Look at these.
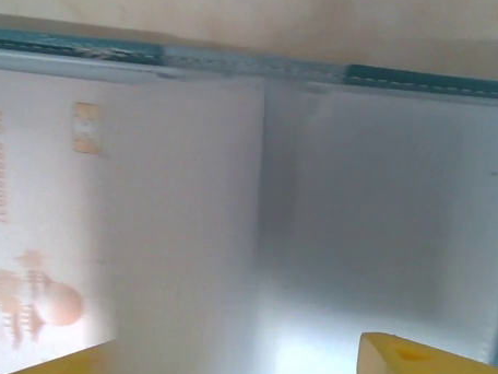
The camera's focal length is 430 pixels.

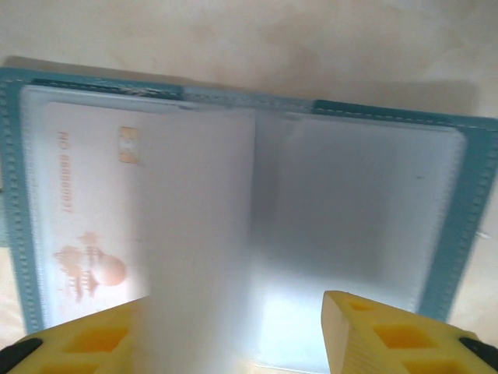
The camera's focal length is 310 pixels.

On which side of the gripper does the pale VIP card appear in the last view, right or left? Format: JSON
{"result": "left"}
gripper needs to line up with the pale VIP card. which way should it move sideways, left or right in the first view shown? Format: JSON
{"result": "left"}
